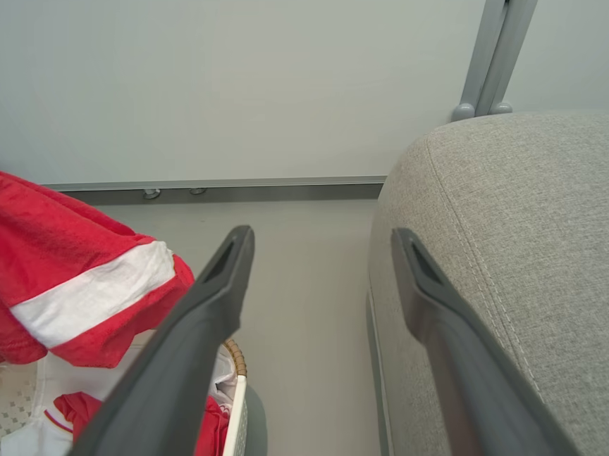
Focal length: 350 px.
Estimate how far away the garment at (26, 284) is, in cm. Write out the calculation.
True size: about 12.7 cm
Endpoints: (26, 181), (26, 362)
Size in the image = 362 - 181 = 181 px
Distance = focal length * true size / size in the image = 350 * 12.7 / 181 = 24.6 cm
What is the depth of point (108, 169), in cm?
70.5
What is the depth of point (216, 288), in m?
0.08
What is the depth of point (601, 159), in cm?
27.0
